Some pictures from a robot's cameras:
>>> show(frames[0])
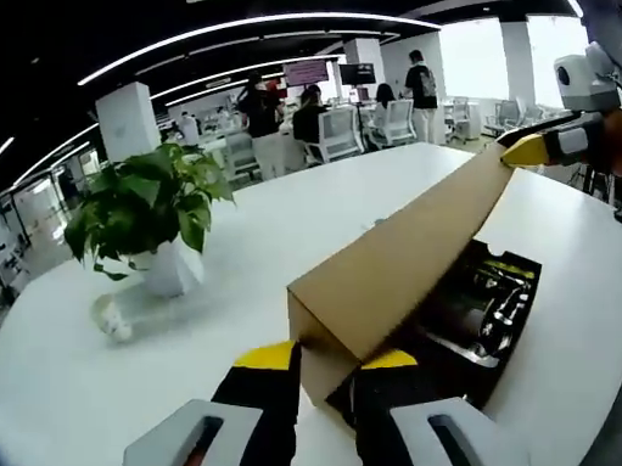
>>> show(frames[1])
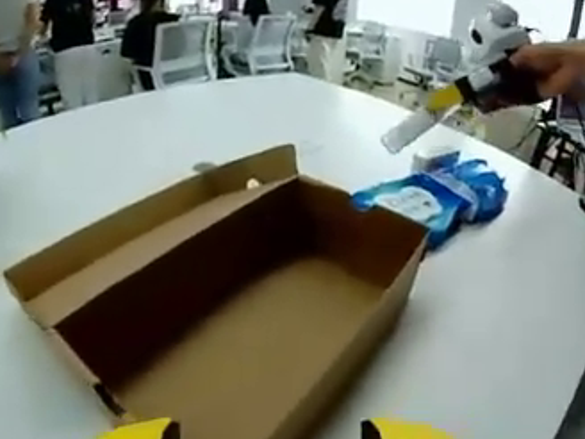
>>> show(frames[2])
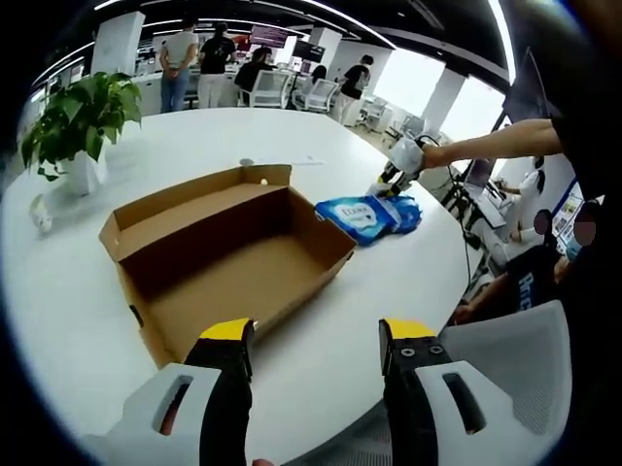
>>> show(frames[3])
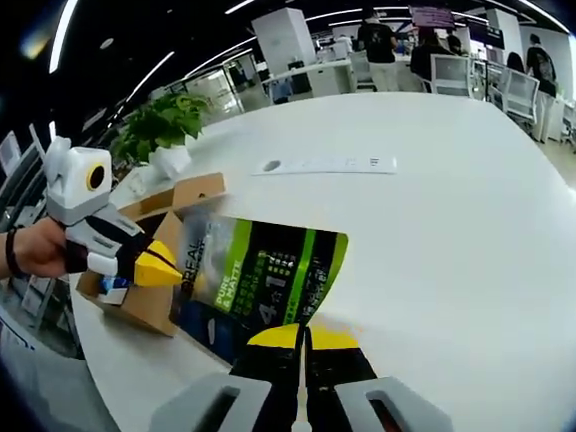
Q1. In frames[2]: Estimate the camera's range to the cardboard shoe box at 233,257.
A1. 31.1 centimeters

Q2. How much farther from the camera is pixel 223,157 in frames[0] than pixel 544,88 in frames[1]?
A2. 275.2 centimeters

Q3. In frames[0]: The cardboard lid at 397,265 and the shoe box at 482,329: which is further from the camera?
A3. the shoe box

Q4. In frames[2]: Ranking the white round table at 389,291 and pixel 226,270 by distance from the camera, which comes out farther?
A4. the white round table at 389,291

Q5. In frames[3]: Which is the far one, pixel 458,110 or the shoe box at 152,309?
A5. pixel 458,110

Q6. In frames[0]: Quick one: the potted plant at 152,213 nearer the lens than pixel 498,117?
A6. yes

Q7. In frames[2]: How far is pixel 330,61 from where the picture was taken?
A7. 470.5 centimeters

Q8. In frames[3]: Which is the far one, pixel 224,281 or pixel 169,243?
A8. pixel 169,243

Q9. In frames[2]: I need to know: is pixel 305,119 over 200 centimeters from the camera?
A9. no

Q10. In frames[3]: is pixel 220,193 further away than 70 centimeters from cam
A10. no

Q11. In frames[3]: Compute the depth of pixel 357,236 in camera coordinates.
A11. 24.8 centimeters

